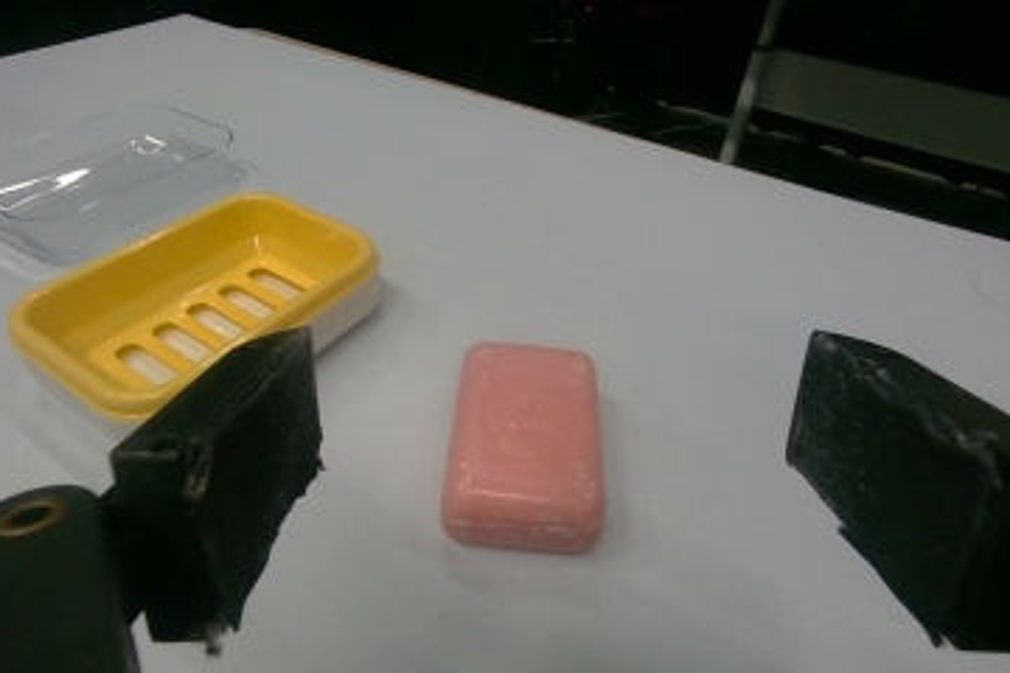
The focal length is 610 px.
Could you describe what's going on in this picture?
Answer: A gripper with two dark, worn jaws is open over a pale tabletop, with a pink bar of soap lying between them. To the left are a yellow and white dish with slots in its base and a clear plastic cover. The background beyond the table is mostly dark.
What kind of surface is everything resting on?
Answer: Everything is resting on a plain, pale whitish-grey tabletop.
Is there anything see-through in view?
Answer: Yes, there is.
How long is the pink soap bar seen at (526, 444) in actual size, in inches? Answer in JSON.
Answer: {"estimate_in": 2.9}
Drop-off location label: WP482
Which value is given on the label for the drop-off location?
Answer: WP482
